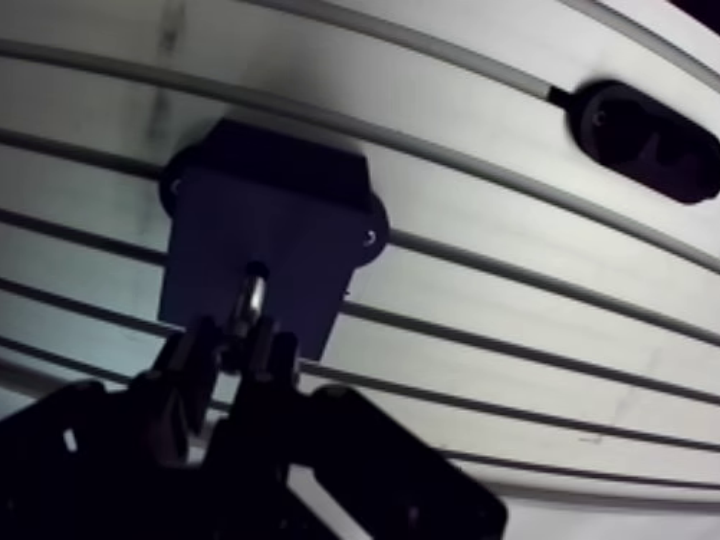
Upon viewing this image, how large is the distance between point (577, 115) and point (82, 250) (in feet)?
0.91

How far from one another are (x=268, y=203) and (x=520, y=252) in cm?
15.5

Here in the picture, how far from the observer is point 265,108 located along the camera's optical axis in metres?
0.26

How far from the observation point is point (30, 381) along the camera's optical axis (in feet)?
1.09

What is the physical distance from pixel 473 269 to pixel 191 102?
173 millimetres

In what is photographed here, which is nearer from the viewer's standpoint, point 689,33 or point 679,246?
point 689,33

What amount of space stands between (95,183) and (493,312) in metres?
0.23

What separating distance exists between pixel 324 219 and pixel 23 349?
0.846ft

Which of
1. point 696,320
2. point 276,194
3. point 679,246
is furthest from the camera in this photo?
point 696,320

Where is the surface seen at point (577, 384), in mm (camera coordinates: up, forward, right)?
(-77, 349, 148)

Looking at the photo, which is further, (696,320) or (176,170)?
(696,320)

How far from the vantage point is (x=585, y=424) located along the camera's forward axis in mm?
375

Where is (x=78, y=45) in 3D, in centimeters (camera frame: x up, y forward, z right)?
(11.2, 22.9, -13.7)

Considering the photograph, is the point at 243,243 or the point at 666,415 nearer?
the point at 243,243

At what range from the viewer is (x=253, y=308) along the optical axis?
19.5 cm

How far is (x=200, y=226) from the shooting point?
0.677 feet

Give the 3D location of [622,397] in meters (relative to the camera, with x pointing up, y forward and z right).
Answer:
(-0.090, 0.358, 0.191)

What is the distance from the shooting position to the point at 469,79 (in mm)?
249

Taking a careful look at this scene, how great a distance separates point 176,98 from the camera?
24.7 centimetres

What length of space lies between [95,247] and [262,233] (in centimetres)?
13.7

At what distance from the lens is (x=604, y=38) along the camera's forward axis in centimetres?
23.7

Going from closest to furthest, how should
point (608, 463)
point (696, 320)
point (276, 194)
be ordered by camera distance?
point (276, 194) → point (696, 320) → point (608, 463)

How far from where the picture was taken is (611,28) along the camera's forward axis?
0.24 m
